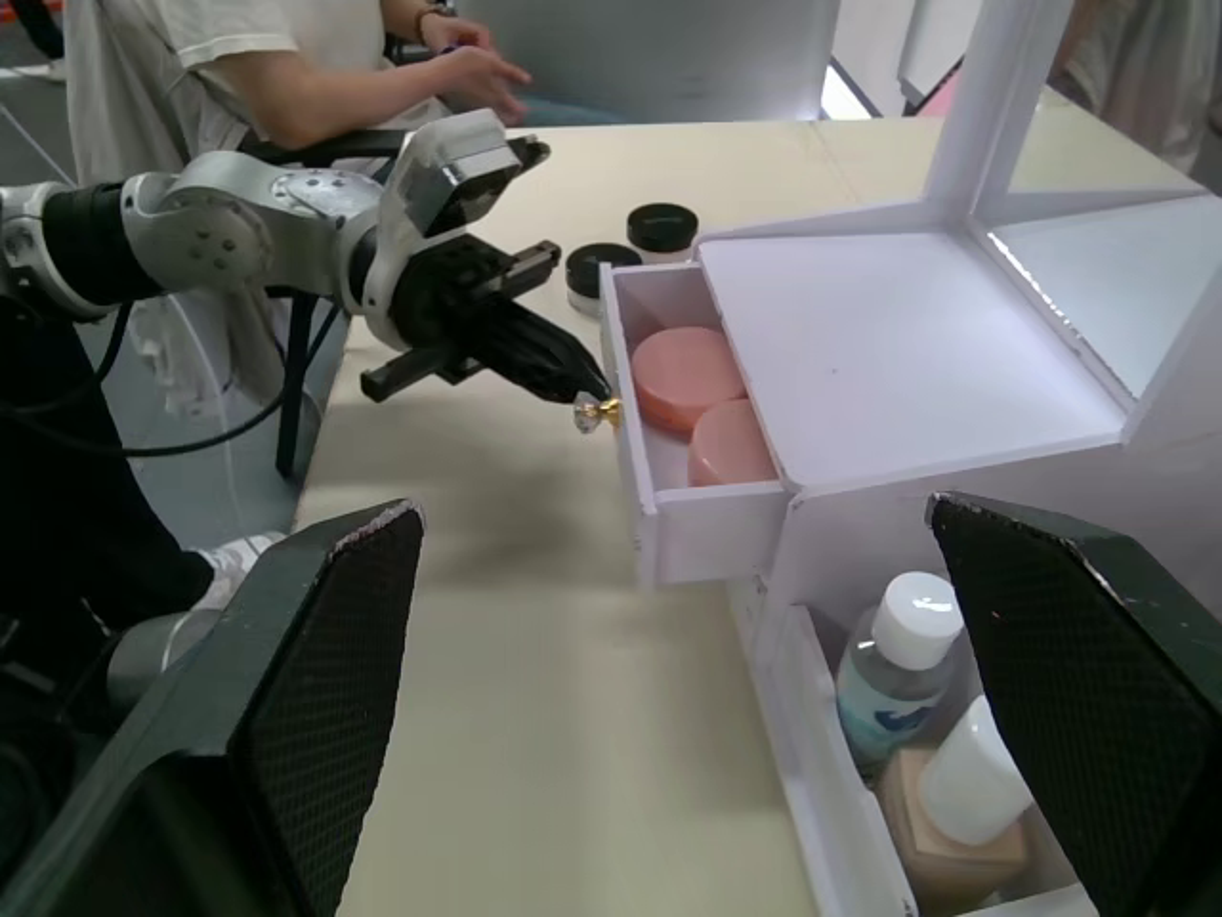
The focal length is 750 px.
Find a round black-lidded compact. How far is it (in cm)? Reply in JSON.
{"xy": [583, 266], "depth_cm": 50.4}
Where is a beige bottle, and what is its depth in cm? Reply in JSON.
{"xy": [951, 801], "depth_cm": 20.1}
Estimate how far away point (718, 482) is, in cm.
27.8
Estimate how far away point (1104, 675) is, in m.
0.07
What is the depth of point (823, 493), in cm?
23.6
